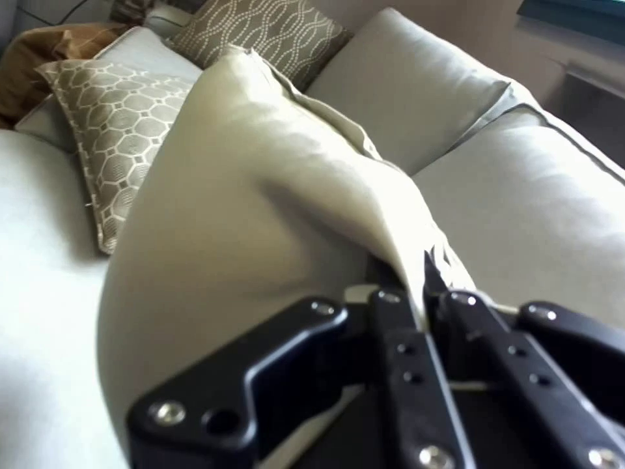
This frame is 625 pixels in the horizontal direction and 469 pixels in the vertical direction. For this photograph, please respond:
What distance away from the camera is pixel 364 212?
0.463ft

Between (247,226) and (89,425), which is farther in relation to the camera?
(89,425)

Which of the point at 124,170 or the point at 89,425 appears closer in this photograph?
the point at 89,425

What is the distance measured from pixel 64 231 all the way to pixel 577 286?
2.084ft

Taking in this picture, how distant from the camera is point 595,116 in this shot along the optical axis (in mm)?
1327

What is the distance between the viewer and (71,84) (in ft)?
2.663

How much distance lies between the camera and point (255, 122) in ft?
0.537

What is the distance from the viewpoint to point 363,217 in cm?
14.1

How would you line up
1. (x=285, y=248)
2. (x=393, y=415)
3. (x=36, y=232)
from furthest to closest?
(x=36, y=232), (x=285, y=248), (x=393, y=415)

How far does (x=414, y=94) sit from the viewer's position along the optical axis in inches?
40.63

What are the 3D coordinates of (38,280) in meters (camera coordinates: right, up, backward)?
(-0.328, -0.055, -0.566)

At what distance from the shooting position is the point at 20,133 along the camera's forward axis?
0.791 meters

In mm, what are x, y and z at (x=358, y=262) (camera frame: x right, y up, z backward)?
(14, -9, -149)

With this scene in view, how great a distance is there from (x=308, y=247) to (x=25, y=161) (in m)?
0.737

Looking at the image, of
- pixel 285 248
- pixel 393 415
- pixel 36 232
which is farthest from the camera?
pixel 36 232

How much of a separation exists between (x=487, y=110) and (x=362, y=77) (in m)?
0.502

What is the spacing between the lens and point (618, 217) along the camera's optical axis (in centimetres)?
53.8

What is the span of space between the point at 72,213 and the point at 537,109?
2.502 feet

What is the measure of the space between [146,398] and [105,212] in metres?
0.594

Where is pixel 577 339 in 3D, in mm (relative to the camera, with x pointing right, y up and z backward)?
(61, -24, -110)

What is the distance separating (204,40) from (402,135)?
81.4cm

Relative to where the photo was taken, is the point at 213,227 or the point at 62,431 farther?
the point at 62,431

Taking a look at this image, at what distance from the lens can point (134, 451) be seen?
0.076 m
